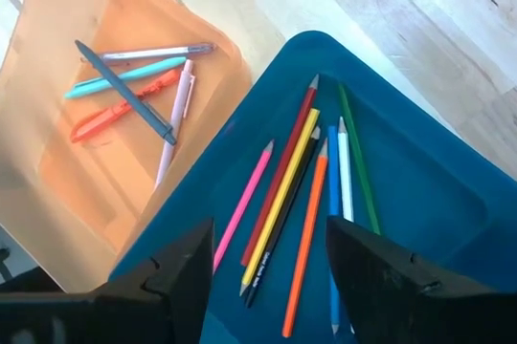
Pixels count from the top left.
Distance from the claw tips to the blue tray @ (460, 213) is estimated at 0.186 m.
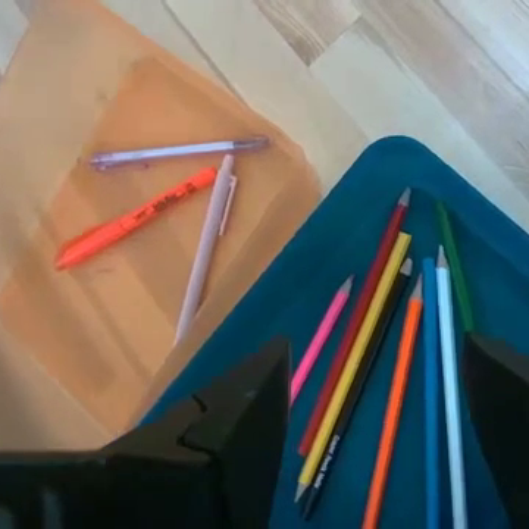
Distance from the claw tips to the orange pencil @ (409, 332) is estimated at 0.163 m.
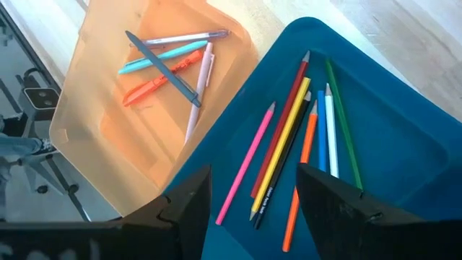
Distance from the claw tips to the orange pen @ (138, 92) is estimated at 0.268 m.
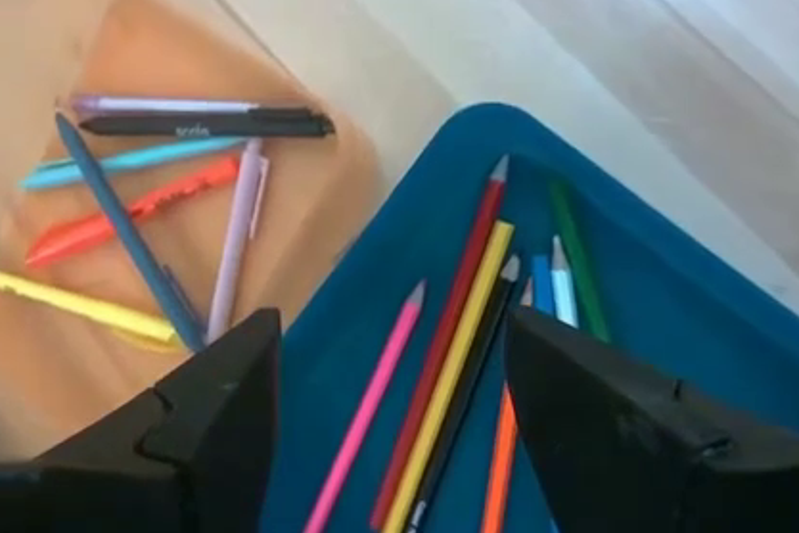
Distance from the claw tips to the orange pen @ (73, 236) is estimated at 0.268 m.
